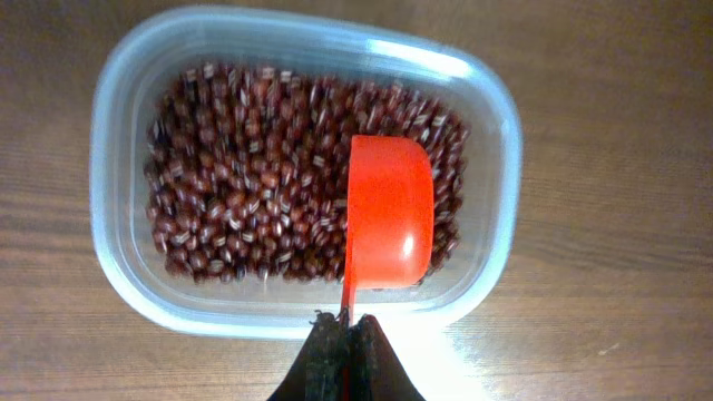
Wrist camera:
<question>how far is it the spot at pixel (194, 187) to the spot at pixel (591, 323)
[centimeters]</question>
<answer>28.4 cm.</answer>
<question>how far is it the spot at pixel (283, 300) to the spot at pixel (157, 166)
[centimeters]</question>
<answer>7.5 cm.</answer>
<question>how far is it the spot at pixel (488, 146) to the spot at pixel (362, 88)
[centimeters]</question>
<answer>6.2 cm.</answer>
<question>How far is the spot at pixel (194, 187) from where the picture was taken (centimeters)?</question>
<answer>14.6 cm.</answer>
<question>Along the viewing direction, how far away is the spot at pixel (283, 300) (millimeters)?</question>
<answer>159 mm.</answer>
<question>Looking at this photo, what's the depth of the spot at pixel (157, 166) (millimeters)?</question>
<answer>140 mm.</answer>
